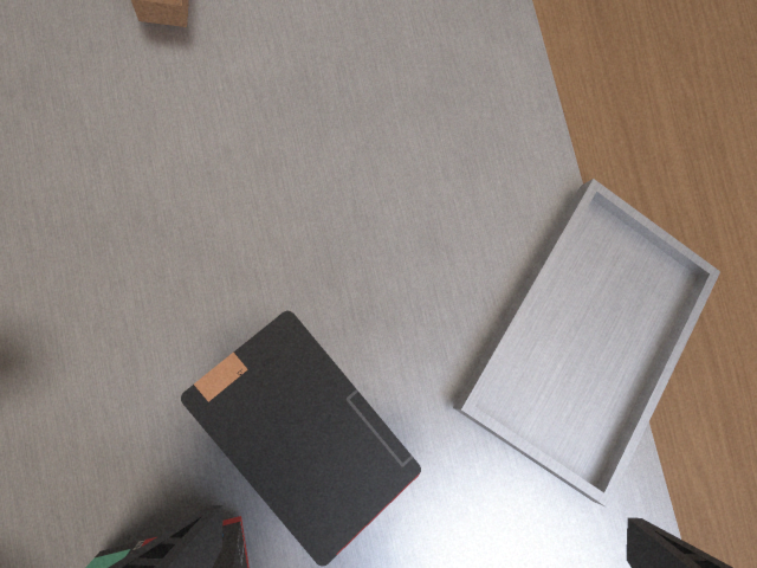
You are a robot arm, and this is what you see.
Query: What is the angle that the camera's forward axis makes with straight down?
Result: 14°
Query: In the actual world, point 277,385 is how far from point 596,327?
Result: 0.14 m
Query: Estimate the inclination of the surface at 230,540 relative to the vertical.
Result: 0°
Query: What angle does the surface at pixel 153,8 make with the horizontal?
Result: 90°
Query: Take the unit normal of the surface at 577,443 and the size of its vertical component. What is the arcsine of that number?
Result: 90°
